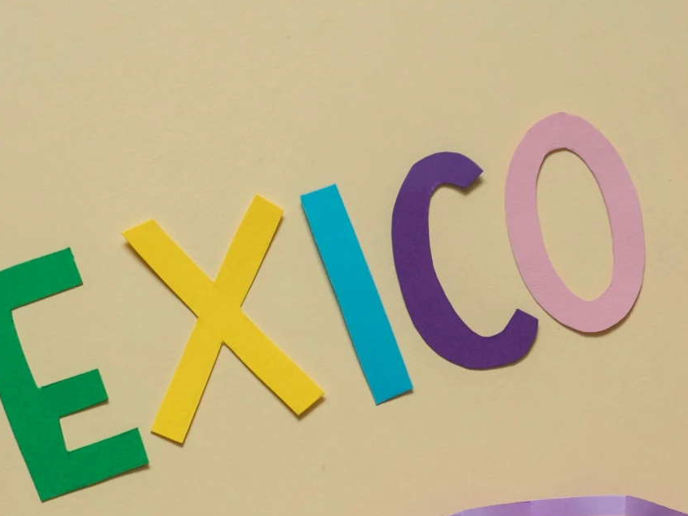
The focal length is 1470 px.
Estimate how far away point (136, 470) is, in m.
0.448
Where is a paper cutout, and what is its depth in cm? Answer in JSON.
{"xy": [46, 398], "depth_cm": 44.7}
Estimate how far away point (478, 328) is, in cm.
45.3
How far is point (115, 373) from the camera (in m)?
0.449
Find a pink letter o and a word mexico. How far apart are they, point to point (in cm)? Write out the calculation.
Pink letter o: at (533, 228), depth ≈ 45.4 cm
Word mexico: at (205, 338), depth ≈ 44.9 cm
Gap across the image ≈ 10.7 cm
Depth gap = 45.4 − 44.9 = 0.5 cm
Straight-line distance = √(gap across the image² + depth gap²) = √(10.7² + 0.5²) = 10.7 cm
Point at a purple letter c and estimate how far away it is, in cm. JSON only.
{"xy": [430, 286], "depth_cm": 45.0}
